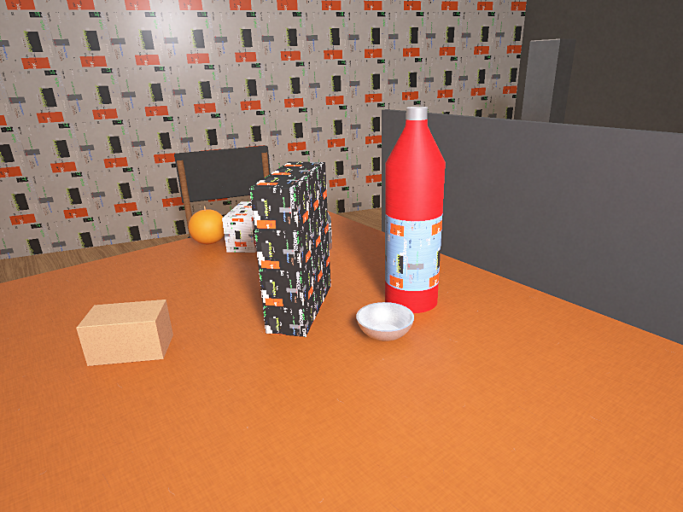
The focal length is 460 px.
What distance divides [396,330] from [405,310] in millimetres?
64

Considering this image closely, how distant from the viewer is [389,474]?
1.485 feet

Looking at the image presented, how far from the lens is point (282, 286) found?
657 millimetres

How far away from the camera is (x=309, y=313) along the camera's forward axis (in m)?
0.695

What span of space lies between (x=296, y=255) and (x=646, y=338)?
1.666 ft

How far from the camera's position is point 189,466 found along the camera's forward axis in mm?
469

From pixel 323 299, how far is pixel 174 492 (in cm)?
39.8

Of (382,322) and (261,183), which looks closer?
(261,183)

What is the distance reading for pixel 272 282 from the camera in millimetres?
658

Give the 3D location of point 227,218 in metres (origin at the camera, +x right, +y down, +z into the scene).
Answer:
(-0.241, -0.080, 0.973)

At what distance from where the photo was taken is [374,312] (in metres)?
0.708

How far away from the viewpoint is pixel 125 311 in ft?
2.111

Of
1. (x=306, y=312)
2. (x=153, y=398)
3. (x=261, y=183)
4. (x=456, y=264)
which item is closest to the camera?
(x=153, y=398)

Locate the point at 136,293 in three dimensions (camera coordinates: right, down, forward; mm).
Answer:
(-372, 67, 836)

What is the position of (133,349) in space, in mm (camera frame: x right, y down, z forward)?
(-284, 128, 631)

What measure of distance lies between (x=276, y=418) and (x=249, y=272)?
418mm

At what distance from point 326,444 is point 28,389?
399 millimetres

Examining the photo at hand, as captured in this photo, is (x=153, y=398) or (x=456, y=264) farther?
(x=456, y=264)

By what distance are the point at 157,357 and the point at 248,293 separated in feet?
0.698

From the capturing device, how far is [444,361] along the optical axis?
61.8 cm

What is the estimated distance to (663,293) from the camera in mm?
871

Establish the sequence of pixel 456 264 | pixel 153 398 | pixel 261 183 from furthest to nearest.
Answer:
pixel 456 264
pixel 261 183
pixel 153 398
